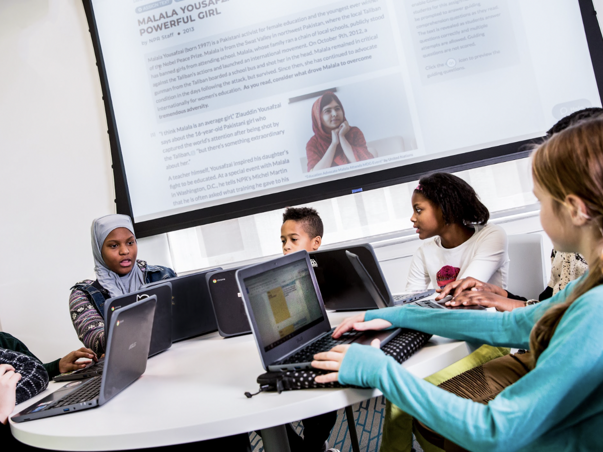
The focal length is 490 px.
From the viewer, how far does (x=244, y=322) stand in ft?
5.56

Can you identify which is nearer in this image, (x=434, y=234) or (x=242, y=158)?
(x=434, y=234)

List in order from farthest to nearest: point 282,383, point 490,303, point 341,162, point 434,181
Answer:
point 341,162, point 434,181, point 490,303, point 282,383

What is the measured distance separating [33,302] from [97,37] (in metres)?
1.73

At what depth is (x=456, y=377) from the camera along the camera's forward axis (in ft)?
4.67

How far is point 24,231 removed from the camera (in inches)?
122

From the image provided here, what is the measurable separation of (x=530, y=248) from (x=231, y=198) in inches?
64.2

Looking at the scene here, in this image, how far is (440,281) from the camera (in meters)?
2.23

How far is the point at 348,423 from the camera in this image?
6.36ft

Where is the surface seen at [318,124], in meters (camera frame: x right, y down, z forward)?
(0.10, -0.59, 2.82)

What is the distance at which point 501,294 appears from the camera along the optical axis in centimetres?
175

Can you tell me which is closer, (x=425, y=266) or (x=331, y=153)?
(x=425, y=266)

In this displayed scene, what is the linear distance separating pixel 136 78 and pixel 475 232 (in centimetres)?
216

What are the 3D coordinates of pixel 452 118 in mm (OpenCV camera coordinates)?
(836, -595, 2702)

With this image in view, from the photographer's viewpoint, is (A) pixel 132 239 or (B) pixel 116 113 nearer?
(A) pixel 132 239

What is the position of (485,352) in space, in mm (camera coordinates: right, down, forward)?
(581, 401, 1551)

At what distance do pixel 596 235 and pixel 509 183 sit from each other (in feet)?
7.10

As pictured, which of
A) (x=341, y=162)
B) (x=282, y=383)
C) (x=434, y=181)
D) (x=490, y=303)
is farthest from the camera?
(x=341, y=162)

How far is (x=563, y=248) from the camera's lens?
0.99 metres

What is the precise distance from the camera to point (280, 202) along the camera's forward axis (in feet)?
9.32

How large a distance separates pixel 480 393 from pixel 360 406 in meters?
1.63

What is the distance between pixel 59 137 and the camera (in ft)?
10.0

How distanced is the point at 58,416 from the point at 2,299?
2430 mm
